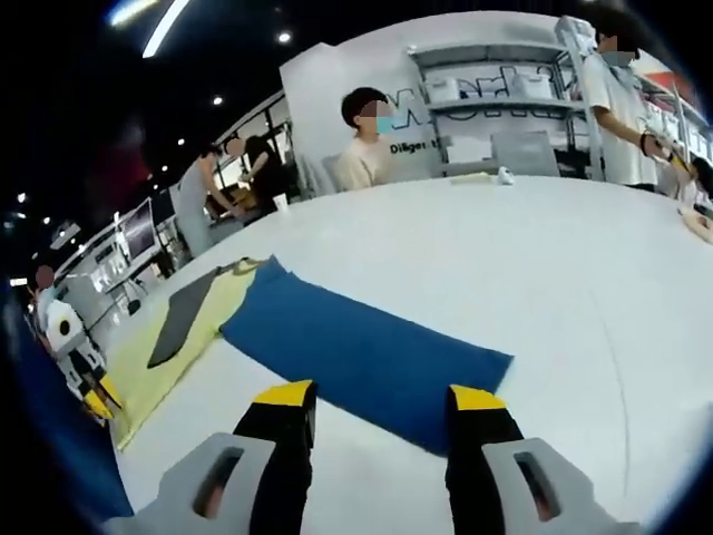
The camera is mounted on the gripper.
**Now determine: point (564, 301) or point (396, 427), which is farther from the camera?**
point (564, 301)

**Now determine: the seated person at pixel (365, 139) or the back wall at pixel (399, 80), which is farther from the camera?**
back wall

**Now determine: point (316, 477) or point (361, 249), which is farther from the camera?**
point (361, 249)

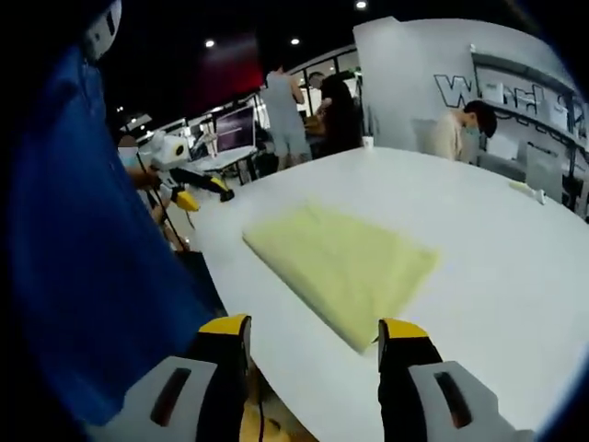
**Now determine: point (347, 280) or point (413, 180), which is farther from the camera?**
point (413, 180)

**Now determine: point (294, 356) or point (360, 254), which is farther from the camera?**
point (360, 254)

